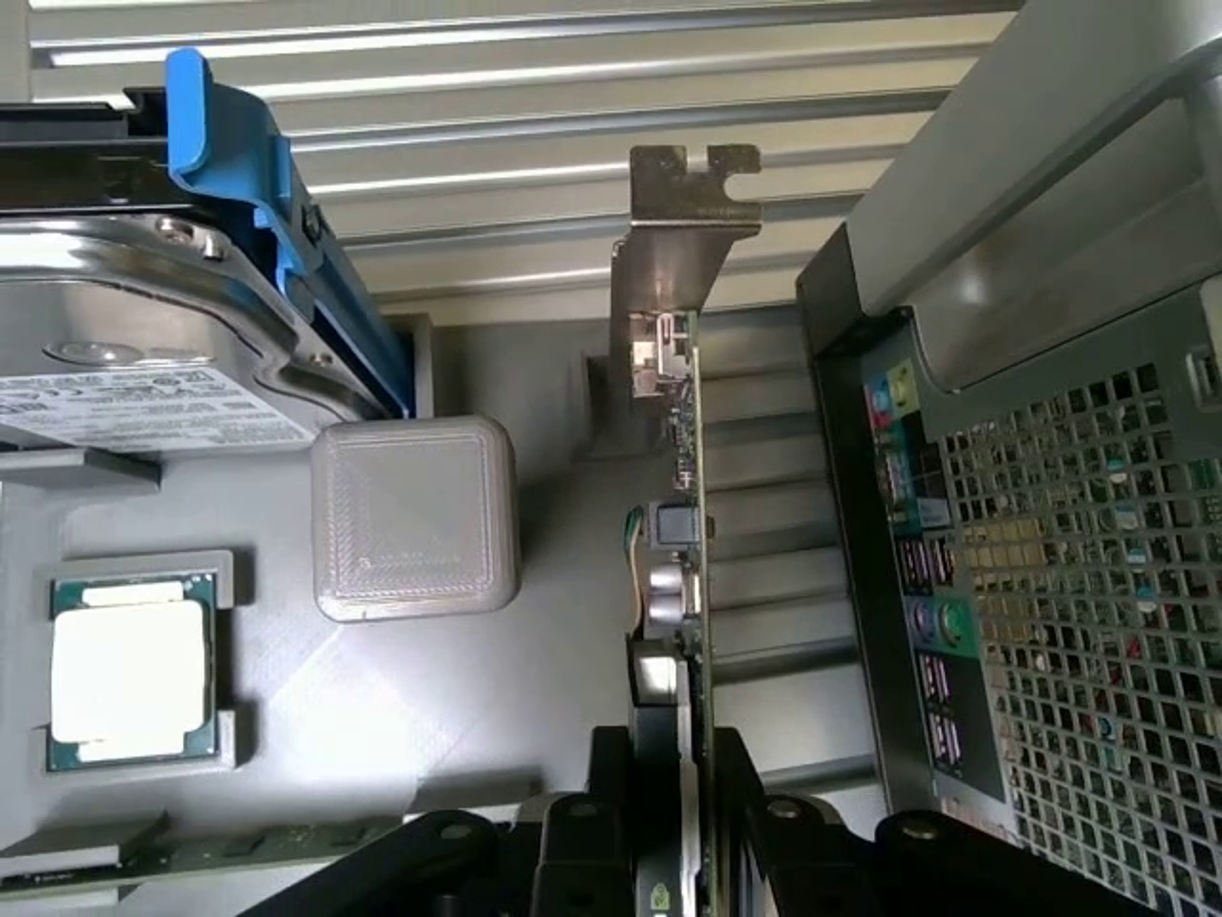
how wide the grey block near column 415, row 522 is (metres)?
0.029 metres
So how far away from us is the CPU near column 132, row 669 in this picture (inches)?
8.6 inches
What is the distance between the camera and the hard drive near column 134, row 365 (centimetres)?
14.5 centimetres
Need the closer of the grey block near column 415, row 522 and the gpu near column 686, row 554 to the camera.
the grey block
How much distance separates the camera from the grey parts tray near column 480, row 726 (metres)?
0.239 metres
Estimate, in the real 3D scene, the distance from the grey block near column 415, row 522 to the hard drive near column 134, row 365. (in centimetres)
7.9 centimetres
